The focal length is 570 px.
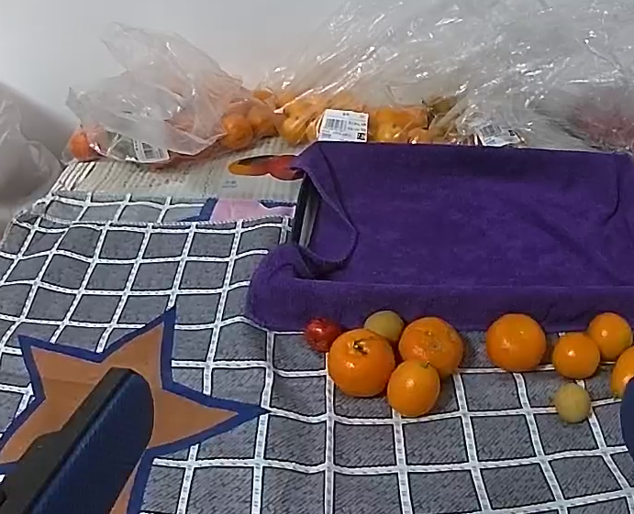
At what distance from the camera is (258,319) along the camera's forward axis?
398 mm

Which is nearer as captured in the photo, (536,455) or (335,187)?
(536,455)

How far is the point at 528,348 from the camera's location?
1.135 ft

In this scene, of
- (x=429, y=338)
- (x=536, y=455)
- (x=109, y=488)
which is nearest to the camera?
(x=109, y=488)

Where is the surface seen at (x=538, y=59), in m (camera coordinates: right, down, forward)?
(0.219, -0.198, 0.509)

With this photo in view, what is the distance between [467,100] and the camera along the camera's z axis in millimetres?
549

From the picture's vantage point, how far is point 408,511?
0.924ft

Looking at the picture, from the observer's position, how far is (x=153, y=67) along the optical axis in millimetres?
463

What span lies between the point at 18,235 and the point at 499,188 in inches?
18.34

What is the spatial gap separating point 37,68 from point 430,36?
51.1 centimetres

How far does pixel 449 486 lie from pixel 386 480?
3.5cm

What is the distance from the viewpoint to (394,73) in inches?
22.60

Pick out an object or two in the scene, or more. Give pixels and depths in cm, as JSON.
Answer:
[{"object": "purple towel-lined tray", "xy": [489, 224], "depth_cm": 48.1}]

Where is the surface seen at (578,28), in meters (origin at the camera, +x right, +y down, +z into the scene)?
(0.227, -0.200, 0.429)

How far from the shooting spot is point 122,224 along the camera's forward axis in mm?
502

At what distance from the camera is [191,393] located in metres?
0.354

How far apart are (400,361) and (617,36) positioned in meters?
0.328

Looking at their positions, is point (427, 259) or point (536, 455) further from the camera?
point (427, 259)
